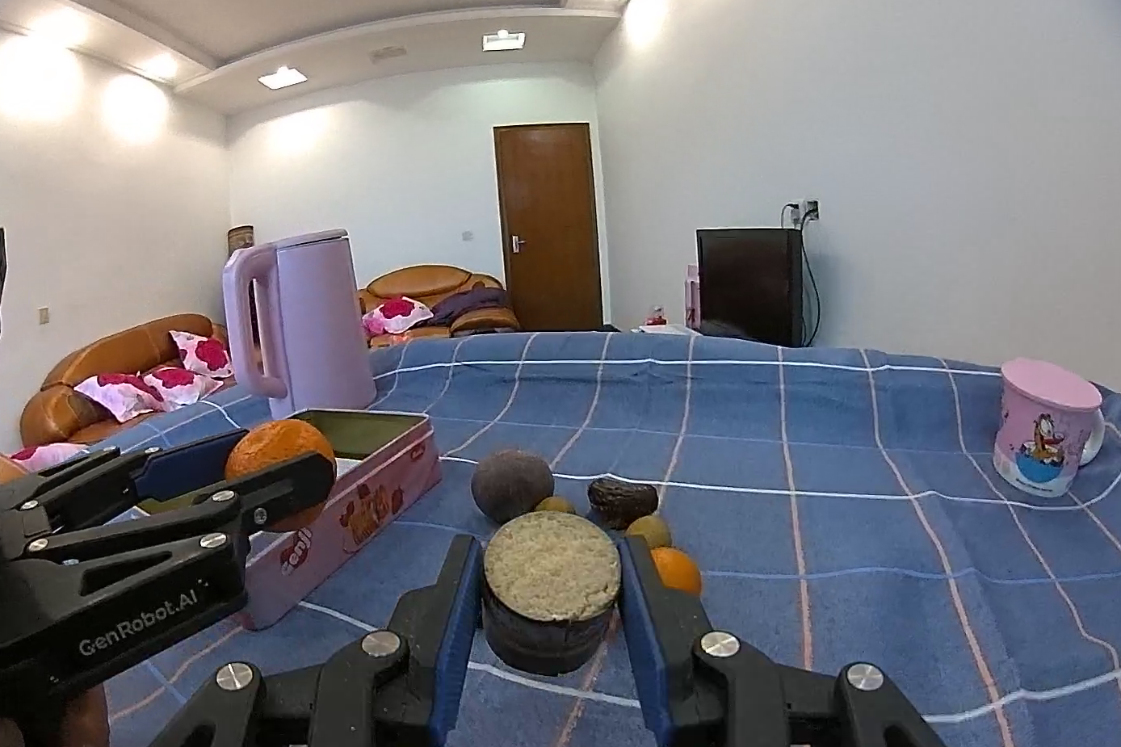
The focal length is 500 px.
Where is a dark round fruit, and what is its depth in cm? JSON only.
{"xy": [509, 482], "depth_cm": 28.5}
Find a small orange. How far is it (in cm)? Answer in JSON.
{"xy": [285, 438], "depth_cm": 16.4}
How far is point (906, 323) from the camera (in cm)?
110.8
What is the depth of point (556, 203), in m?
4.179
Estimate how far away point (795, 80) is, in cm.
130.0
